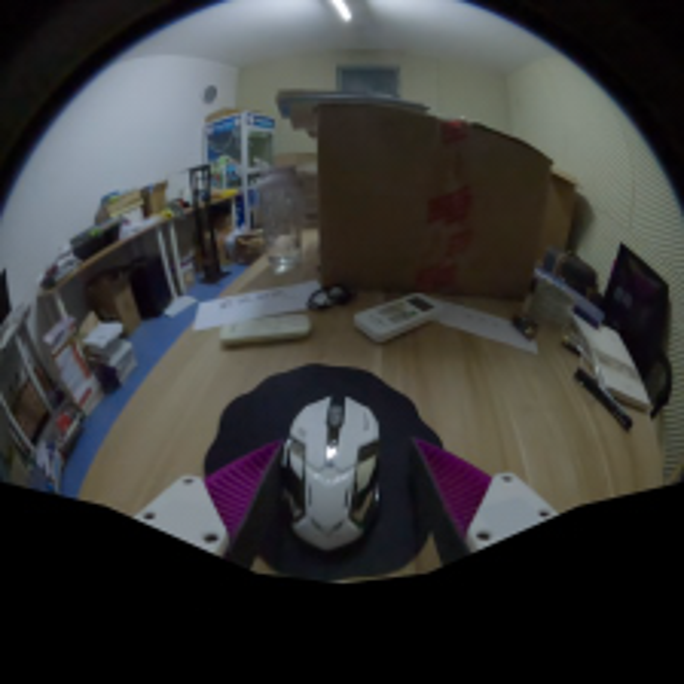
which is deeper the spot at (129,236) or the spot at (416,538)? The spot at (129,236)
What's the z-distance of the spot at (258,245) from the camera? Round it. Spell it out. Two hundred twenty centimetres
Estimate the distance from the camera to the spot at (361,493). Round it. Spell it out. Fifteen centimetres
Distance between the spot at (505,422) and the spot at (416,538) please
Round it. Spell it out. Fifteen centimetres
